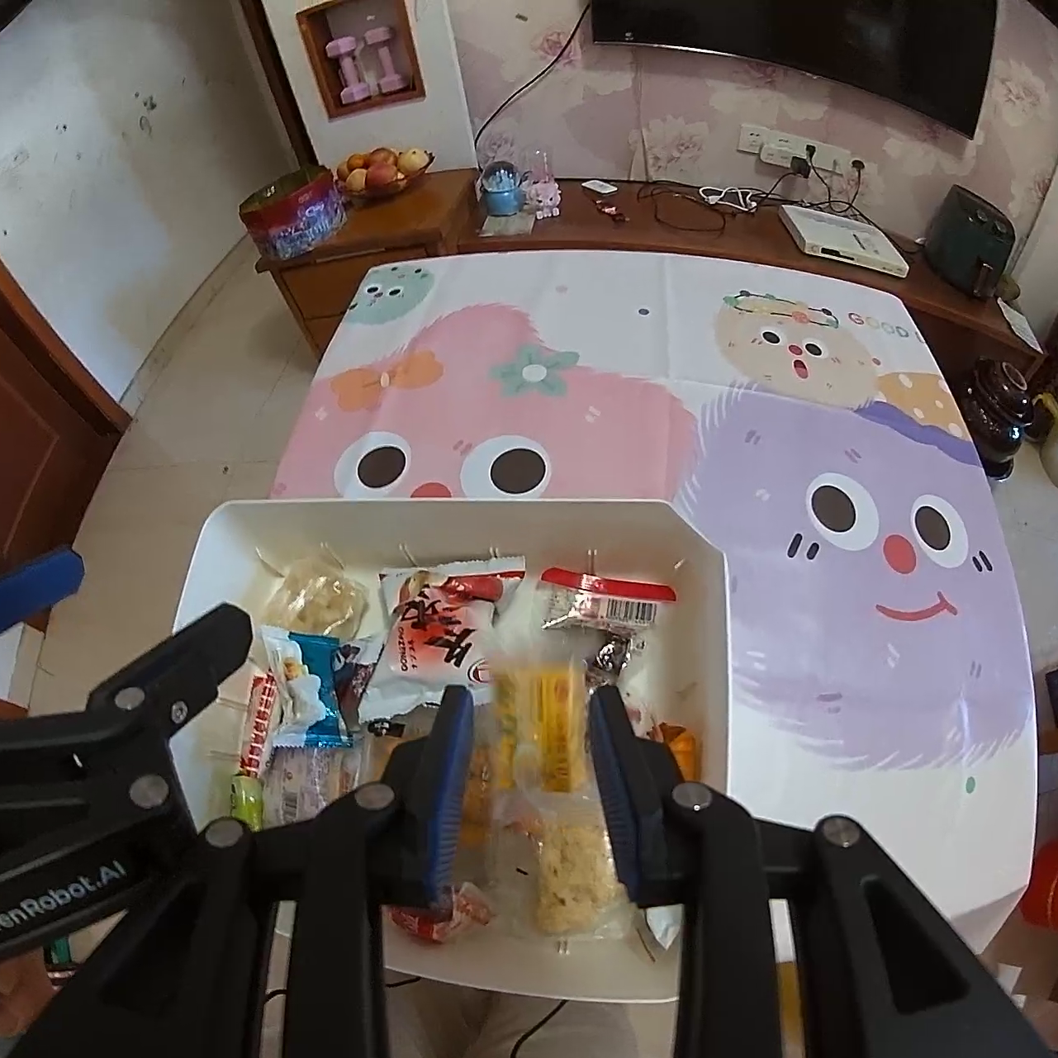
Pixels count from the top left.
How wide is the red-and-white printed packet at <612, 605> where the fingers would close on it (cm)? Approximately 3.3cm
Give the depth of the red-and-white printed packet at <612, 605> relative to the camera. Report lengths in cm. Approximately 30.8cm
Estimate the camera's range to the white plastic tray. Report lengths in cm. Approximately 27.3cm
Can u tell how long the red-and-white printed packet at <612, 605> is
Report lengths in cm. Approximately 7.3cm
